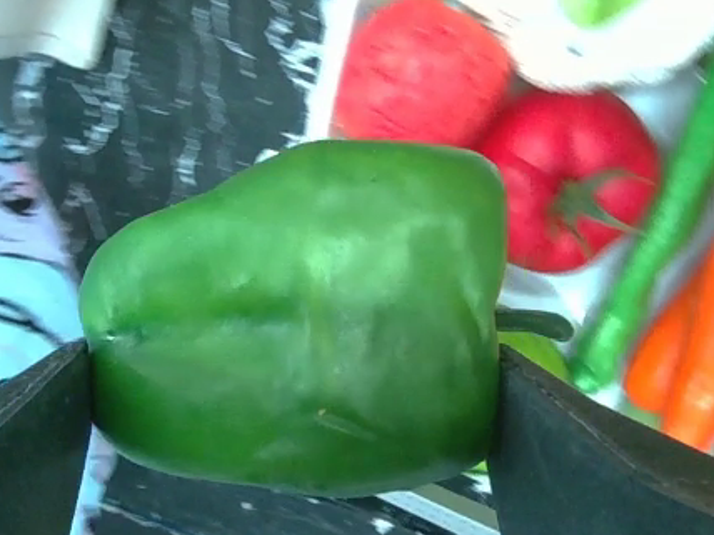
| the green bell pepper at (x=299, y=307)_width | 7.6 centimetres |
| camera-to-green bell pepper at (x=299, y=307) distance | 12.3 centimetres |
